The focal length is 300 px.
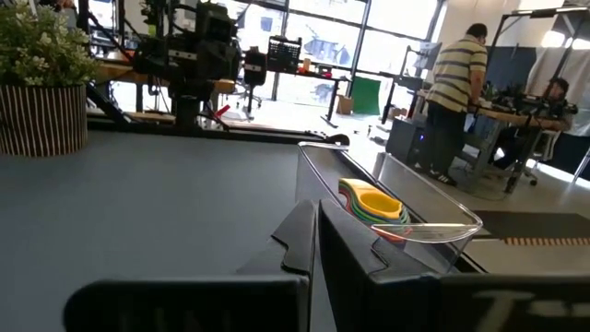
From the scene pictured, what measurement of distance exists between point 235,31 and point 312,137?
334 mm

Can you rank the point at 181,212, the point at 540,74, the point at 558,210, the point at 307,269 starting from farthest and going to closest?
the point at 540,74, the point at 558,210, the point at 181,212, the point at 307,269

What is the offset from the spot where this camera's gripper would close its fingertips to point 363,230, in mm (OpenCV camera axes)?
(9, -1, -28)

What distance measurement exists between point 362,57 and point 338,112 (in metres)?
0.82

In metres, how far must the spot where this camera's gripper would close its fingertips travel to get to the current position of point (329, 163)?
0.37

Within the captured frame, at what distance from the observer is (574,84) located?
320.4 cm

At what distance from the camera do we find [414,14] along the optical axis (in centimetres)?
416.1

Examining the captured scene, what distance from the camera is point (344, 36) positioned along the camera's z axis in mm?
4109

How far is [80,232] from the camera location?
340mm

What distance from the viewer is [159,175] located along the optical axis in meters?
0.50

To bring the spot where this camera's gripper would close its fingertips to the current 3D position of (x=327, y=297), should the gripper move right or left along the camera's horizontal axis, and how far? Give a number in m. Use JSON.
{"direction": "right", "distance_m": 0.026}

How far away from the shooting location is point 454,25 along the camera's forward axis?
4011 mm

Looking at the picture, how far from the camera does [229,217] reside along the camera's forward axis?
16.49 inches

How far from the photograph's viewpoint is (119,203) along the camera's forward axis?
1.329 feet

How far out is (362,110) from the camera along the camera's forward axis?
438.3 centimetres

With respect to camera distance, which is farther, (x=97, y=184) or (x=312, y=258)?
(x=97, y=184)

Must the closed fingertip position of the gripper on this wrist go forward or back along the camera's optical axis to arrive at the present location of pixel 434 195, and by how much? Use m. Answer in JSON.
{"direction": "forward", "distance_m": 0.285}

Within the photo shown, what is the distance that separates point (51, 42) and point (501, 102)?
130.40 inches

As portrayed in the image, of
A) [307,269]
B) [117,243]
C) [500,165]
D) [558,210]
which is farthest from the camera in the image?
[500,165]

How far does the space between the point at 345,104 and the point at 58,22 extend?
408.6 cm

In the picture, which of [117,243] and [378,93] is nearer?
[117,243]

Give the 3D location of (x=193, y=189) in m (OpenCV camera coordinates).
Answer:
(-0.156, 0.037, 0.474)

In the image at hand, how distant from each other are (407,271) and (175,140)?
665 mm

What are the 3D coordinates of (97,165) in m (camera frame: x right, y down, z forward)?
(-0.322, -0.001, 0.493)

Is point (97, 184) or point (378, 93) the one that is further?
point (378, 93)

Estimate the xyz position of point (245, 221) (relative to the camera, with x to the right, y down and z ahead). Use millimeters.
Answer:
(-65, 77, 417)

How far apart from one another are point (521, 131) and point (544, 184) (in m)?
1.05
